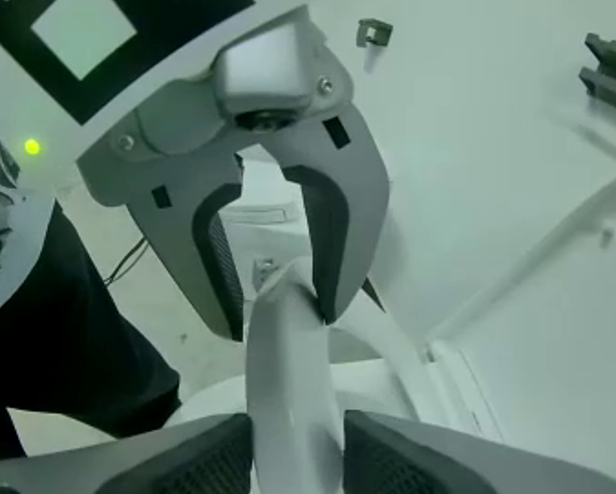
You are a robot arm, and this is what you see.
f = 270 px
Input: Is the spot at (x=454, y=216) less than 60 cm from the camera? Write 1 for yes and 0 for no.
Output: 0
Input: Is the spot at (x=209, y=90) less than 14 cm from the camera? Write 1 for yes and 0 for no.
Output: 1
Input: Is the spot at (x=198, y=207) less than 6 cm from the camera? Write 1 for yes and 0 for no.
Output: 0
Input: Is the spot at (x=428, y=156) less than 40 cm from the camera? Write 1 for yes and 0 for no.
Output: 0
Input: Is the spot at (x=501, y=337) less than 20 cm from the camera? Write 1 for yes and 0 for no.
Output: 0
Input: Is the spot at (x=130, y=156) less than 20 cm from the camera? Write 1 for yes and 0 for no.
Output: 1
